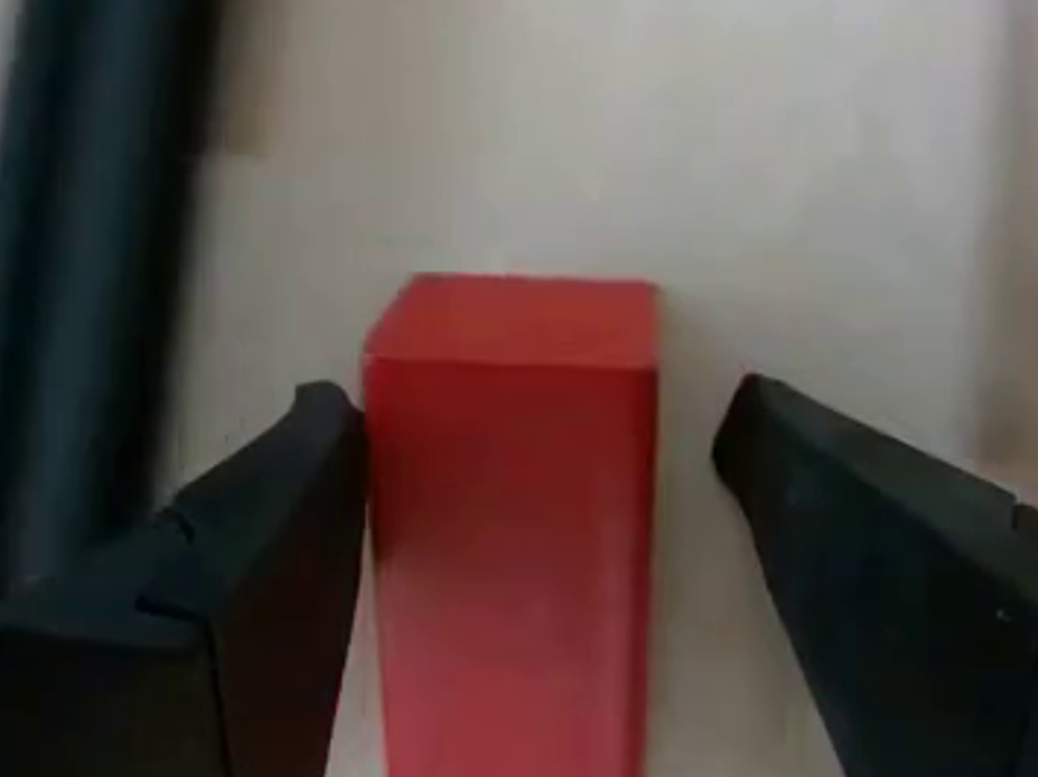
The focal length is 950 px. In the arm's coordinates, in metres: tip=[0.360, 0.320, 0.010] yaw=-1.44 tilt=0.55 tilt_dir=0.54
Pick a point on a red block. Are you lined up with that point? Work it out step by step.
Red block: at (513, 465)
Spot straight below the gripper: (555, 433)
Gap right in the image ≈ -0.001 m
Gap up in the image ≈ -0.003 m
Image right, in the arm's axes = (cos(yaw), sin(yaw)) = (cos(-1.44), sin(-1.44)) = (0.130, -0.991)
Image up, in the arm's axes = (-sin(yaw), cos(yaw)) = (0.991, 0.130)
Move = gap right · image right + gap up · image up = -0.001 · (0.130, -0.991) + (-0.003) · (0.991, 0.130) = (-0.003, 0.001) m
Goal = tip + move = (0.360, 0.320) + (-0.003, 0.001) = (0.357, 0.321) m
Distance to move = √((-0.003)² + 0.001²) = 0.003 m
Lined up (within 0.02 m)? 0.003 < 0.02, so yes
